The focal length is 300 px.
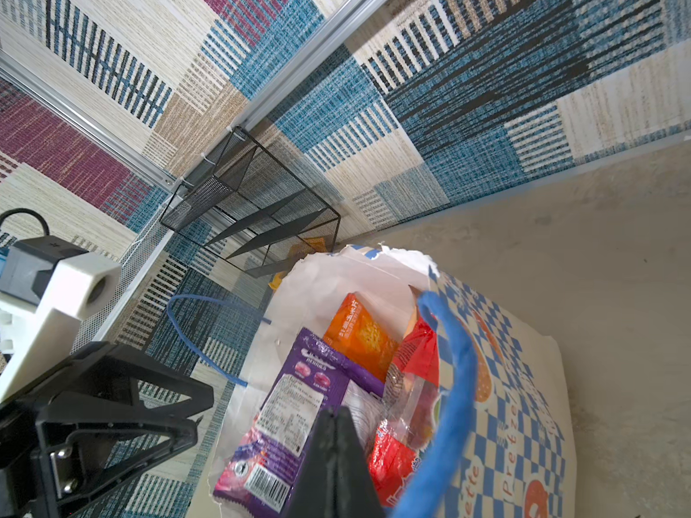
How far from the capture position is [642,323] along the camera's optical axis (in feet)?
1.121

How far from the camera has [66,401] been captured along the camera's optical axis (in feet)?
0.546

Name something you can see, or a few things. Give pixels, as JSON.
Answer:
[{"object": "blue cord handle", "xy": [457, 376]}]

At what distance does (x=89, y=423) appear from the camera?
16.5cm

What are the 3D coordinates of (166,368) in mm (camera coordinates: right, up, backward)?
(-137, -78, -221)

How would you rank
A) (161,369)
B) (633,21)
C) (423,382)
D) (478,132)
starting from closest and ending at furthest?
(161,369)
(423,382)
(633,21)
(478,132)

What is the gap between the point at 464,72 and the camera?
1.482ft

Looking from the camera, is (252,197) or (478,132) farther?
(252,197)

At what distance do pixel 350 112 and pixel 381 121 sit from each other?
0.060 metres

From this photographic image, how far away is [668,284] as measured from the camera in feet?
1.130

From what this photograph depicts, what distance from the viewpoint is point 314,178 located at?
2.328ft

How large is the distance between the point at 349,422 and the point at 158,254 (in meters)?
0.822

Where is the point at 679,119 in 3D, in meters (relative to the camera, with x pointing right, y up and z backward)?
(0.456, 0.180, -0.428)

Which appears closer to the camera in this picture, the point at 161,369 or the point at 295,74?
the point at 161,369

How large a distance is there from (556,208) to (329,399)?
43.5 centimetres

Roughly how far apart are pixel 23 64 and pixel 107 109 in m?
0.177

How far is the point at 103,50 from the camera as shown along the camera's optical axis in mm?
549

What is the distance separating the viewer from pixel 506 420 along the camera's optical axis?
0.708 feet
